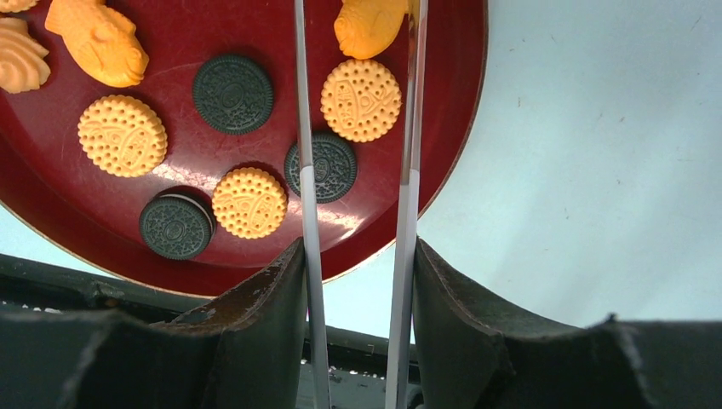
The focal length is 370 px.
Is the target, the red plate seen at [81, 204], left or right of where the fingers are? left
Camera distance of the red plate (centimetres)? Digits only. 23.9
